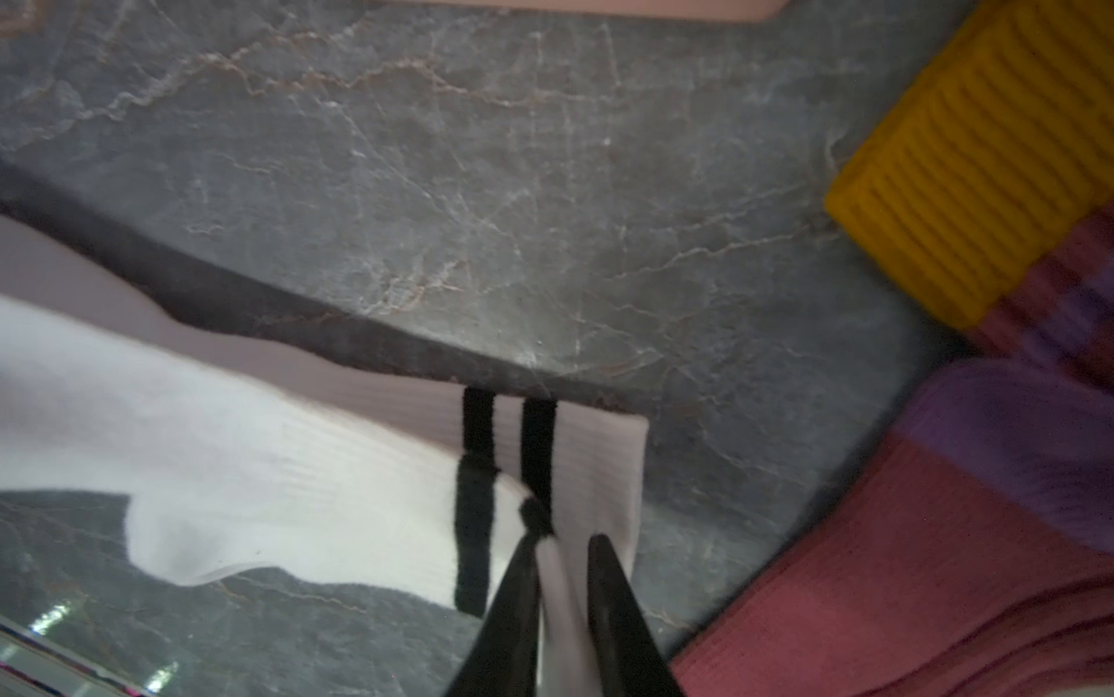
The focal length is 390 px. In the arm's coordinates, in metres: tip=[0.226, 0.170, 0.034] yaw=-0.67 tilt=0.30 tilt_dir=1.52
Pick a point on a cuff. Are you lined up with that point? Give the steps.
Cuff: pixel (578, 471)
Spot straight below the gripper: (561, 561)
Error right in the picture ~ 0.001 m
Error up in the picture ~ 0.011 m
Picture right, in the arm's axes = (cos(yaw), sin(yaw)) = (cos(-0.67), sin(-0.67)) = (0.784, -0.621)
Picture up, in the arm's axes = (-sin(yaw), cos(yaw)) = (0.621, 0.784)
Move = error right * picture right + error up * picture up = 0.001 * (0.784, -0.621) + 0.011 * (0.621, 0.784) = (0.008, 0.008) m
New position = tip + move = (0.226, 0.170) + (0.008, 0.008) = (0.234, 0.178) m
Distance to move = sqrt(0.008**2 + 0.008**2) = 0.011 m
Lined up (within 0.02 m)? 0.011 < 0.02, so yes
